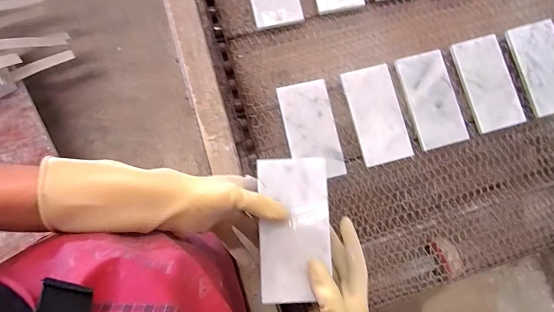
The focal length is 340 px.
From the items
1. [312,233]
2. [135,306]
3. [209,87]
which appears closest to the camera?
[135,306]

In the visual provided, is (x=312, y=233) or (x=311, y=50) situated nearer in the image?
(x=312, y=233)

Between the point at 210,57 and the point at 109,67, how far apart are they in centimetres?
103.3

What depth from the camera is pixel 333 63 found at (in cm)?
57.3

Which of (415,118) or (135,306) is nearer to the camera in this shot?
(135,306)

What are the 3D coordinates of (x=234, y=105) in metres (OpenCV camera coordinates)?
(-0.069, -0.082, 0.544)

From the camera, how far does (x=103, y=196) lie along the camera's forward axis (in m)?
0.33

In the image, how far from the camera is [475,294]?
1.54 meters

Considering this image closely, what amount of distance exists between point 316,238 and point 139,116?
3.837 feet

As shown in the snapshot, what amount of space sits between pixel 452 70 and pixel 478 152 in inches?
5.87

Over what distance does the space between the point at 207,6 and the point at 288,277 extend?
44.6cm

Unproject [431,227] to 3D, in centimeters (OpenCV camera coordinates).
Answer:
(25.1, 11.5, 54.4)

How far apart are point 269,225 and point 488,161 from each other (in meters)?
0.43

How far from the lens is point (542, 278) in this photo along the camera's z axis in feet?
4.62

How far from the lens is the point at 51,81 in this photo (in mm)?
1332

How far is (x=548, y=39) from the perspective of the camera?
0.58 metres

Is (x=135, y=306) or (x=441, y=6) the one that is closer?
(x=135, y=306)

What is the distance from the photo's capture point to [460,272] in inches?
21.49

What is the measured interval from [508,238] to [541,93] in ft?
0.83

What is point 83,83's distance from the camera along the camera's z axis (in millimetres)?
1358

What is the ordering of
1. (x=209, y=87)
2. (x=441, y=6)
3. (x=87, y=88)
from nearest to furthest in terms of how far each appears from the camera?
(x=209, y=87), (x=441, y=6), (x=87, y=88)

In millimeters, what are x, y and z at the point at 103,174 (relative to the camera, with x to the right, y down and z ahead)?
(-168, 17, 324)

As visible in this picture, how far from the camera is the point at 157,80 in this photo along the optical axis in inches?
54.34
